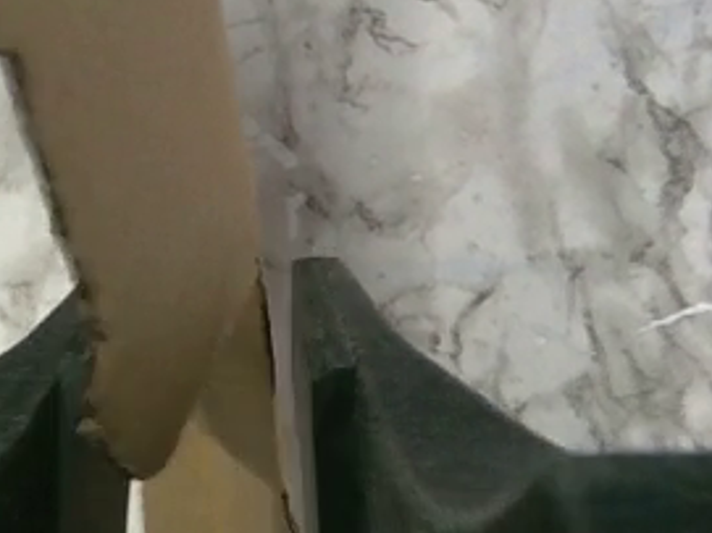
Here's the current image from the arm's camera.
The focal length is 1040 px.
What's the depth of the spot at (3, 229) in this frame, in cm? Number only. 40.2
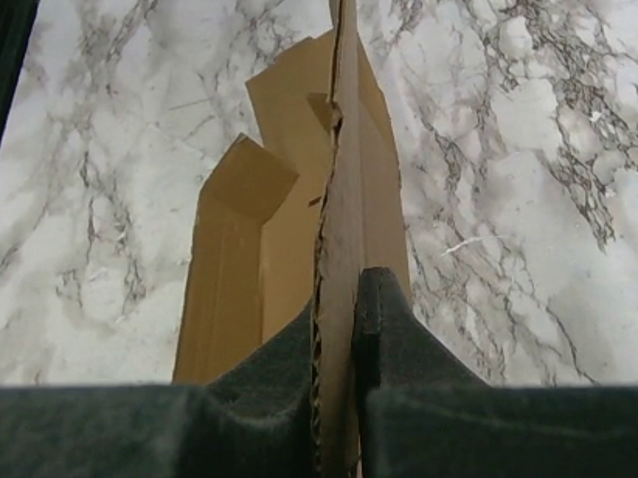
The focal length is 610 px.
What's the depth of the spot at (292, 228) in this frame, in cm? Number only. 35.2
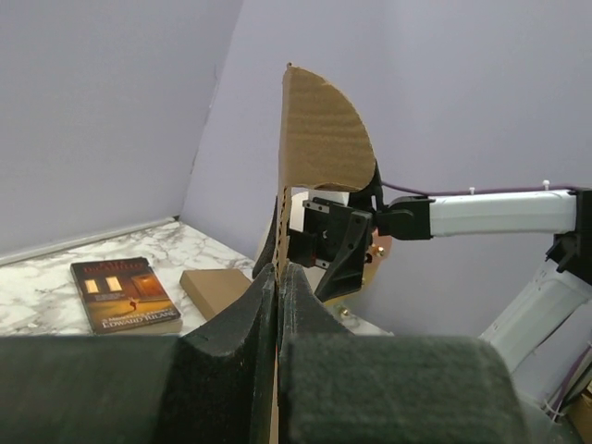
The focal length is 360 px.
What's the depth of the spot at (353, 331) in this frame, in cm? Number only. 81.5
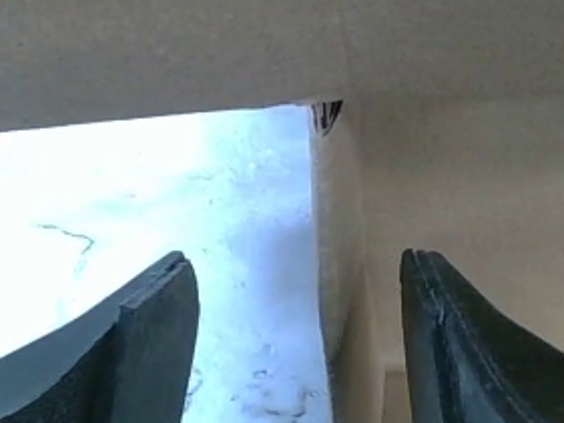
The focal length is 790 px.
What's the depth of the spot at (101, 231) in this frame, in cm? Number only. 19.6
